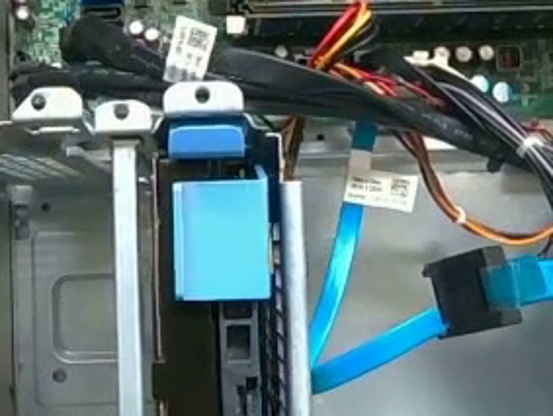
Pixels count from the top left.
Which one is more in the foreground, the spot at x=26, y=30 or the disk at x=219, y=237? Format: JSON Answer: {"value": "disk at x=219, y=237"}
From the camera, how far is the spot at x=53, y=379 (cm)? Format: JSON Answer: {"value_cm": 31.6}
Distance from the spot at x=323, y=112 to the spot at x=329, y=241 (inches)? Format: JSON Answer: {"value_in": 3.5}
